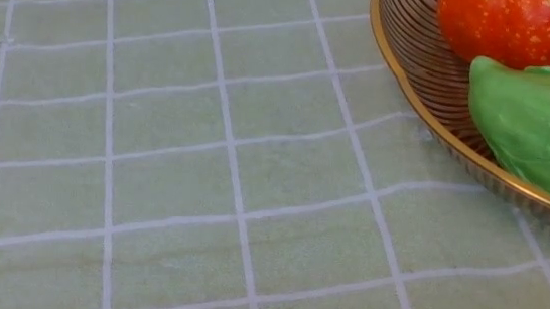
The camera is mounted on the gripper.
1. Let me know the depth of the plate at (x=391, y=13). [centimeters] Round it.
Its depth is about 35cm.
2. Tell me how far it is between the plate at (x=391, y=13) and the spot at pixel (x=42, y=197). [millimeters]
They're about 149mm apart.
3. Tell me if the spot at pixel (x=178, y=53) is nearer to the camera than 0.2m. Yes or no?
no
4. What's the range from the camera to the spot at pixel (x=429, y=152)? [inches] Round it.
Estimated at 14in.
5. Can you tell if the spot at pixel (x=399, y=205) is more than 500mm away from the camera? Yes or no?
no
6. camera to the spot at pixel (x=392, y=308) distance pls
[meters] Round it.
The spot at pixel (x=392, y=308) sits about 0.29m away.
